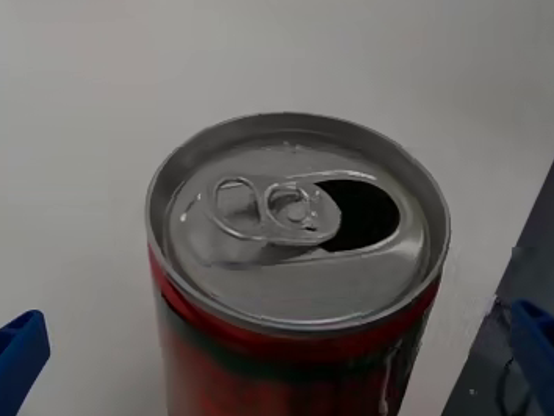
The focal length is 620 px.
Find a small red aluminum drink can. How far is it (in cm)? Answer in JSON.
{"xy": [299, 333], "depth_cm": 9.2}
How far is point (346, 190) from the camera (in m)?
0.115
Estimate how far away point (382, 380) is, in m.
0.108
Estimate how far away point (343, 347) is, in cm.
9.5
